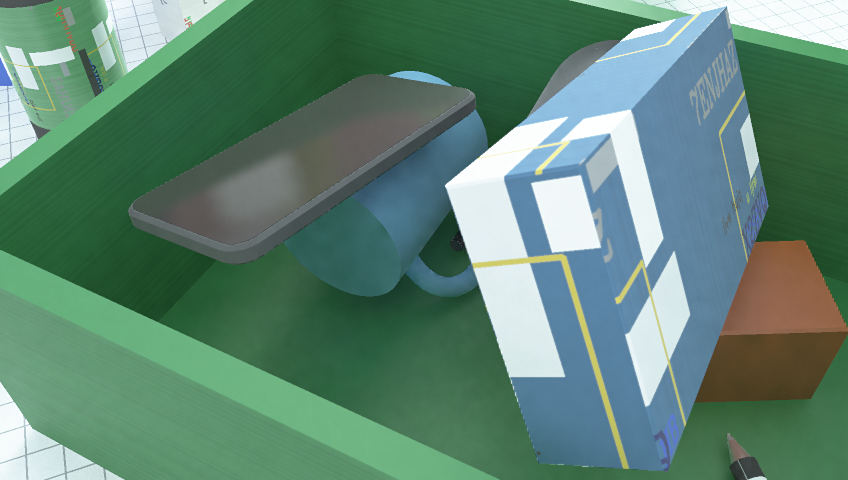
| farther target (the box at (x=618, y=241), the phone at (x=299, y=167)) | The phone. |
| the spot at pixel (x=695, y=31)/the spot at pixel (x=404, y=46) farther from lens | The spot at pixel (x=404, y=46). |
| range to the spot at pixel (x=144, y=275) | 37.8 centimeters. |
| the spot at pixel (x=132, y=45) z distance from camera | 58.1 centimeters. |
